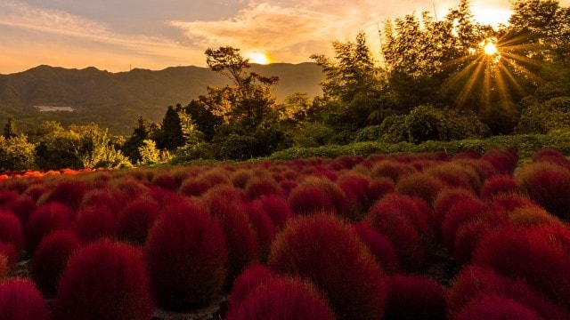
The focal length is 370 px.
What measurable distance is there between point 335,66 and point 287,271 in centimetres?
3340

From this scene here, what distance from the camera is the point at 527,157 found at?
30.7 ft

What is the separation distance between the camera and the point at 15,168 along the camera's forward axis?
1490 inches

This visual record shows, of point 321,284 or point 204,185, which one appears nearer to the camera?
point 321,284

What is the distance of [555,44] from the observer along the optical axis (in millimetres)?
28453

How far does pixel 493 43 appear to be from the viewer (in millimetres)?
27266

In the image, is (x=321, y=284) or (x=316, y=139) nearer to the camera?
(x=321, y=284)

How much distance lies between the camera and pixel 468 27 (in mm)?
26047

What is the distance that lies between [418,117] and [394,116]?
80.5 inches

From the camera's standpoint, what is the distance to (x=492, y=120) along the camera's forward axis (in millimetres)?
23984

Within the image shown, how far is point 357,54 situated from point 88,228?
29.0 metres

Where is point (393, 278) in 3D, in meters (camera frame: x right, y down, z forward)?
(0.39, 0.43, 1.33)

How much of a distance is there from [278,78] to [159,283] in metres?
41.5

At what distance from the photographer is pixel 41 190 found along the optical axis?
12.1ft

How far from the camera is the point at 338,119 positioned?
25828mm

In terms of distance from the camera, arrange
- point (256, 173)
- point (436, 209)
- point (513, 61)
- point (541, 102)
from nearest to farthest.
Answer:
point (436, 209) < point (256, 173) < point (541, 102) < point (513, 61)

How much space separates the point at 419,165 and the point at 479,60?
78.6ft

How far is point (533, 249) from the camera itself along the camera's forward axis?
106cm

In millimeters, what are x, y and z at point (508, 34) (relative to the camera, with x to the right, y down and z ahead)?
(16831, -9469, 27672)

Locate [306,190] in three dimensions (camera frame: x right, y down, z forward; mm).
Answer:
(154, 217, 2604)

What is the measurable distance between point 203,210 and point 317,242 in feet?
2.18

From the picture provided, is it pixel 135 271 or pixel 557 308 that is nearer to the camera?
pixel 557 308

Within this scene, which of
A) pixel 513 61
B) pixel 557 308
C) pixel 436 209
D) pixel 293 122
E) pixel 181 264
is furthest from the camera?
pixel 293 122
